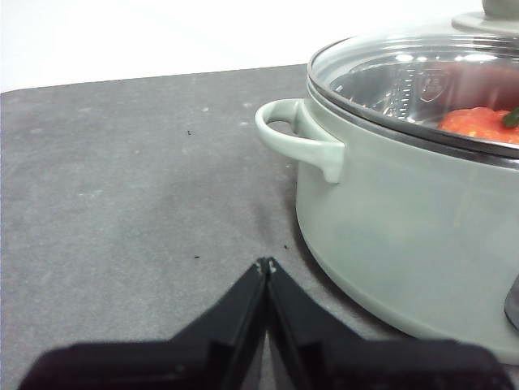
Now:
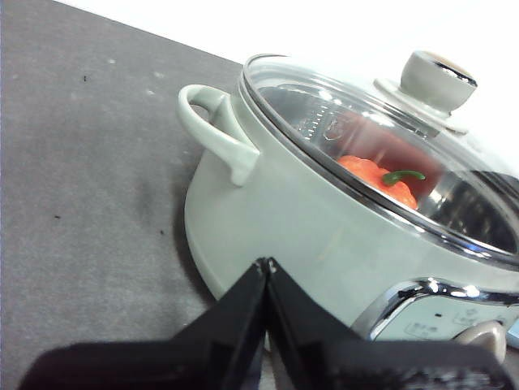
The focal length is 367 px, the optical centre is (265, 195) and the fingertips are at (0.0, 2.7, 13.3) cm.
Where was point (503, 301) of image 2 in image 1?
out of view
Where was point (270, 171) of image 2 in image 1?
[362, 160]
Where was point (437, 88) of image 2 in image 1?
out of view
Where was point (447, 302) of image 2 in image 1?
out of view
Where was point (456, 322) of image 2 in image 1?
out of view
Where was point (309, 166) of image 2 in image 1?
[402, 141]
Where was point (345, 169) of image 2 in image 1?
[445, 131]
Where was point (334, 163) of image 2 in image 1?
[430, 130]
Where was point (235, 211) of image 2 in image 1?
[341, 209]
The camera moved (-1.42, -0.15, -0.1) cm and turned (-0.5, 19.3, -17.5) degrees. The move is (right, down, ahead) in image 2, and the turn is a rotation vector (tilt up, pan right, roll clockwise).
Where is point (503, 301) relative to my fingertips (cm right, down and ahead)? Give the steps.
In image 1: out of view, so can't triangulate
Estimated depth ≈ 19.1 cm
Right of the camera = (x - centre x) · depth / focal length = (503 - 265) · 19.1 / 367 = 12.4 cm
Down from the camera = (y - centre y) · depth / focal length = (301 - 195) · 19.1 / 367 = 5.5 cm
From the fingertips = (right, down, depth) - fingertips = (12.4, 5.5, 19.1) - (0.0, 2.7, 13.3) = (12.4, 2.8, 5.8) cm
Between the fingers? no
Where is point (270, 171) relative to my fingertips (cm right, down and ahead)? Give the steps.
In image 1: (362, 160)
Lens distortion: small
Without the rotation = (362, 160) rotated by (0.5, -19.3, 17.5) degrees = (244, 169)
Shift in x = 244 - 270 = -26 px
Pixels from centre = 244 - 265 = -21 px
Depth = (focal length · move right - pixels from centre · move ahead) / shift = (367 · (-1.42) - (-21) · (-0.1)) / (-26) = (-521.14 - 2.1) / (-26) = -523.24 / (-26) = 20.1 cm
Right of the camera = (x - centre x) · depth / focal length = (270 - 265) · 20.1 / 367 = 0.3 cm
Down from the camera = (y - centre y) · depth / focal length = (171 - 195) · 20.1 / 367 = -1.3 cm
From the fingertips = (right, down, depth) - fingertips = (0.3, -1.3, 20.1) - (0.0, 2.7, 13.3) = (0.3, -4.0, 6.8) cm
Between the fingers? no
